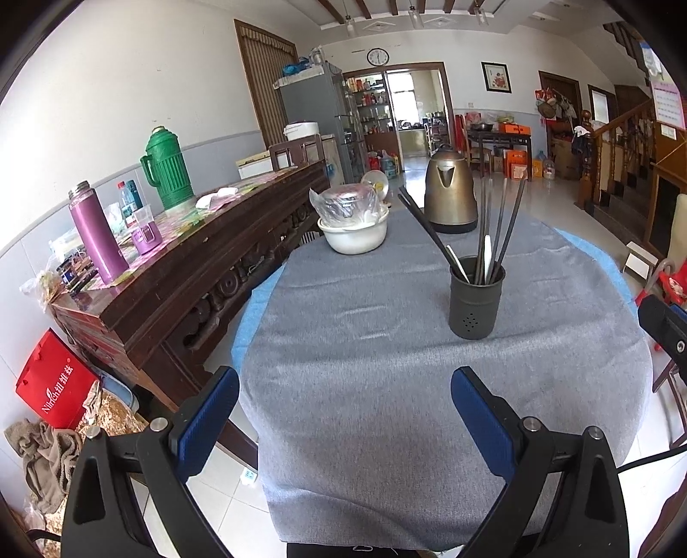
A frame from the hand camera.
1. Guess how far the dark utensil cup is from the lens. [centimeters] Tell me briefly.
31.5cm.
2. What distance is the wooden sideboard at x=172, y=266 from the camera at in centimeters? Tell me briefly.
Depth: 38.1cm.
3. Please report the distance between the lens and the bagged pot. [centimeters] Tell me briefly.
That's 58.6cm.
4. Please determine how far apart the surface at x=409, y=251 and the brass kettle at x=451, y=193 are. [centimeters] Tell me briefly.
Close to 19.1cm.
